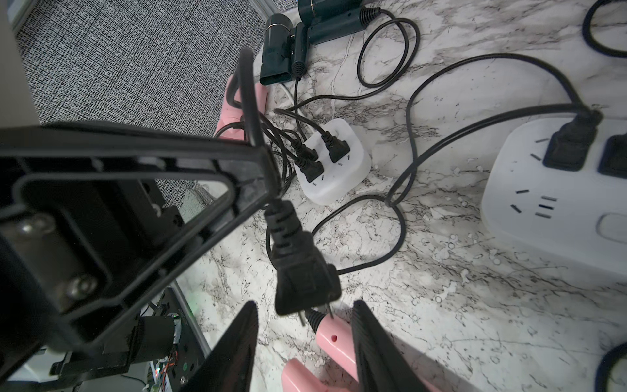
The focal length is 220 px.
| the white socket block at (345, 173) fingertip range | 19.6 cm. |
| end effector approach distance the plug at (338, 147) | 20.4 cm. |
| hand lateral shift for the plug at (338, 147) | 3.9 cm to the right. |
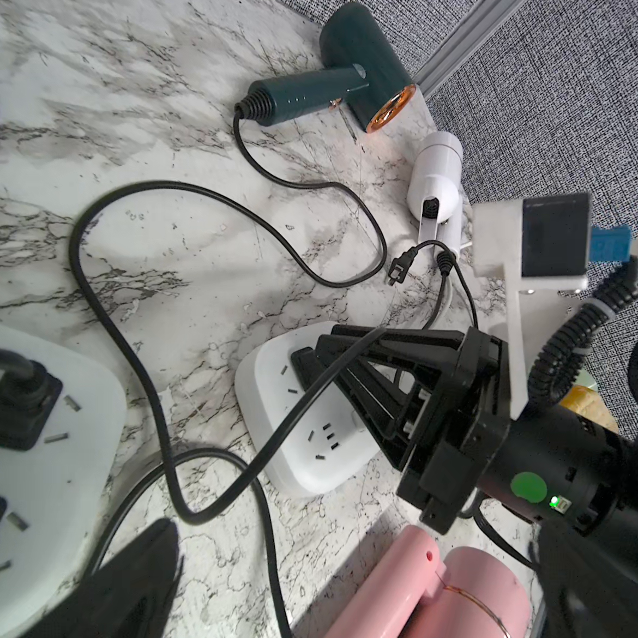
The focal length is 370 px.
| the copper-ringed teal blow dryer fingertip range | 43.9 cm. |
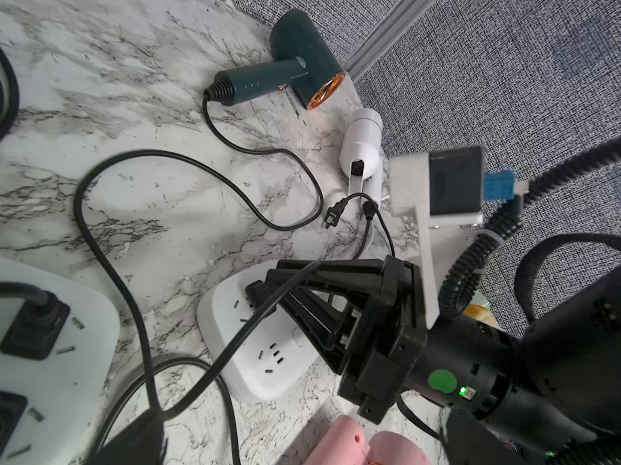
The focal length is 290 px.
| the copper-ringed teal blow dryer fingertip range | 44.2 cm. |
